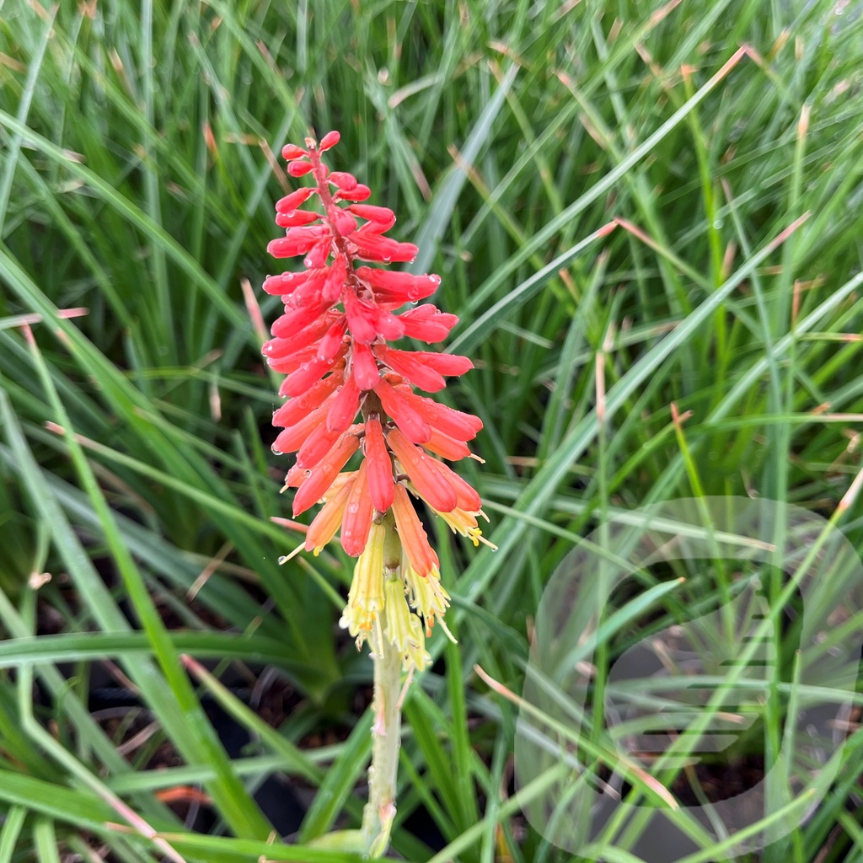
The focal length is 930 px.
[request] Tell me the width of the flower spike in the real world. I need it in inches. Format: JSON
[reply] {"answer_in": 1.8}
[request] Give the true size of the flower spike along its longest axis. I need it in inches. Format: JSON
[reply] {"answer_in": 4.8}
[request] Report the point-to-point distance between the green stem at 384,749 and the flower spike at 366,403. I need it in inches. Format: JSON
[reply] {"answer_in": 3.5}
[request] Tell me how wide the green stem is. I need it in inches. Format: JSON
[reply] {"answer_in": 0.3}
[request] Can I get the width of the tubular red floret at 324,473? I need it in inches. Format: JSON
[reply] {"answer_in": 0.2}
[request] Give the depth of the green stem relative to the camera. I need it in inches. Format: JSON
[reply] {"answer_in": 9.3}
